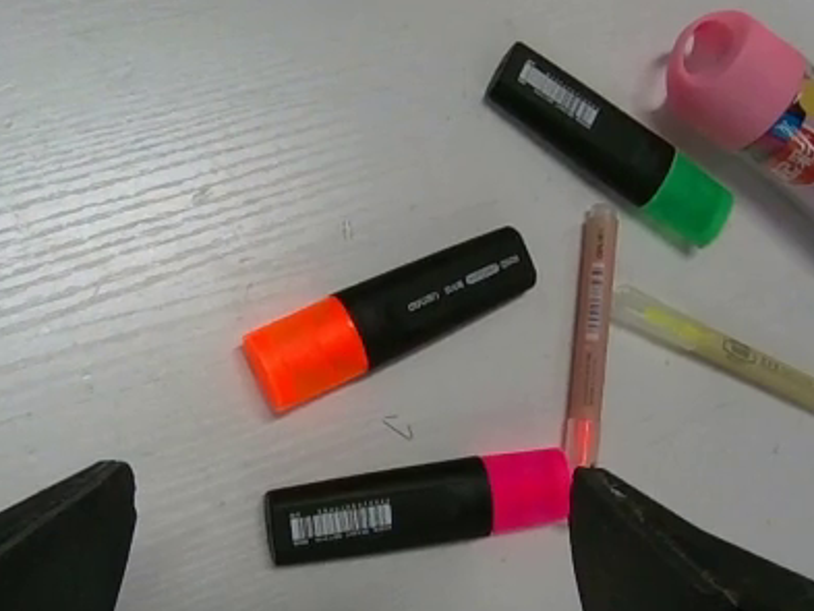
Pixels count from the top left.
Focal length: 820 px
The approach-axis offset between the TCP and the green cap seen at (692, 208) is 16.7 centimetres.
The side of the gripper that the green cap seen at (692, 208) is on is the right.
